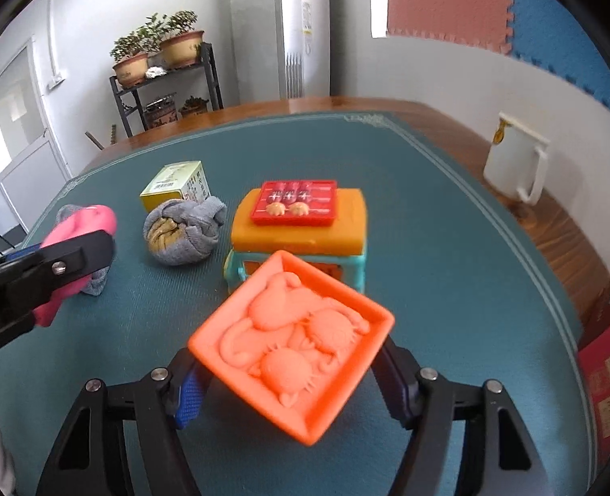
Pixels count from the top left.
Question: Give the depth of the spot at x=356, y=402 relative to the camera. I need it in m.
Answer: Approx. 0.11 m

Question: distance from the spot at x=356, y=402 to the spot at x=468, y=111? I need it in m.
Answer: Approx. 0.67 m

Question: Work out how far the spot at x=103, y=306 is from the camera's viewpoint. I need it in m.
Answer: Approx. 0.16 m

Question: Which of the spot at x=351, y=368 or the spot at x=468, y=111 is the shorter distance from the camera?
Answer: The spot at x=351, y=368

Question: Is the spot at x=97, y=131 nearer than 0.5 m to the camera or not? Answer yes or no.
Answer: No

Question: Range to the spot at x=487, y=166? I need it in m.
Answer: Approx. 0.28 m

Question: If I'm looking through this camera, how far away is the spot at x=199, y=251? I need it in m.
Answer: Approx. 0.17 m

